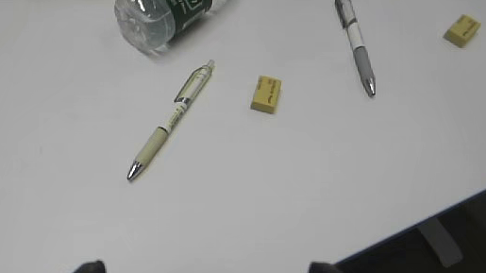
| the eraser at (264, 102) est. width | 2.1 cm |
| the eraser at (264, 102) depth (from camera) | 41.2 cm |
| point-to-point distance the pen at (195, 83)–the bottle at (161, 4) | 7.5 cm |
